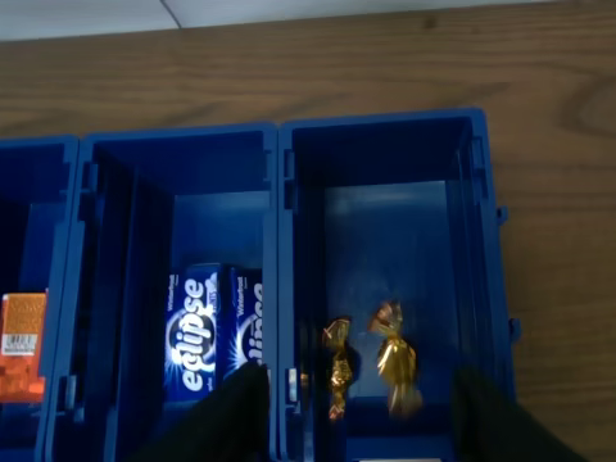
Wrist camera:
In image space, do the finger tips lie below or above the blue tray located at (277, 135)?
Below
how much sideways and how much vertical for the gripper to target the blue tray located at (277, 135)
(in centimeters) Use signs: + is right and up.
[-4.5, 2.0]
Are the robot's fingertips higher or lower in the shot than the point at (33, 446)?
Higher
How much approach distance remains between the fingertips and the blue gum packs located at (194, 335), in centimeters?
10.5
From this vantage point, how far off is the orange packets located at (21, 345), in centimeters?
24.7
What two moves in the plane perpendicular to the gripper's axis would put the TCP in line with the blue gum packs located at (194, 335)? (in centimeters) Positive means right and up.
[-9.8, -8.7]
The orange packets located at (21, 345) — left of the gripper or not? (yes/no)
Yes
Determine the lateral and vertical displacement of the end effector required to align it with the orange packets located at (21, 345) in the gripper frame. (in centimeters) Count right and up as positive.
[-20.6, -10.1]
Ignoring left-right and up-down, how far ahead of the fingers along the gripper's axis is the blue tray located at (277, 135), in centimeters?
12.9
